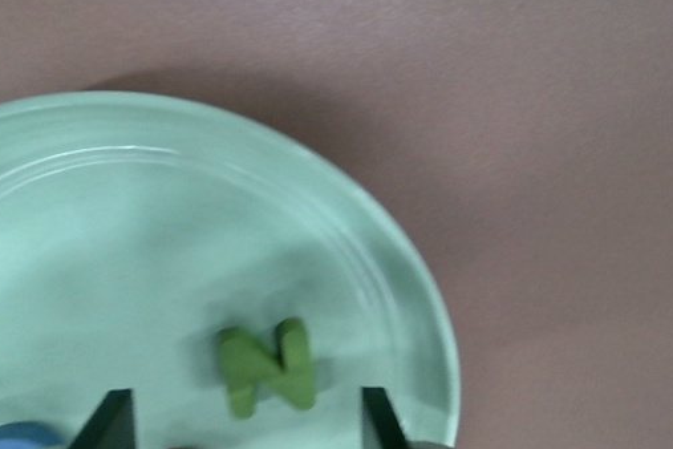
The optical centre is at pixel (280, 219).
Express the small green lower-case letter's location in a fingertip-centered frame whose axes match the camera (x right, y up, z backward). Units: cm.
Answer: (0.0, 1.4, -0.4)
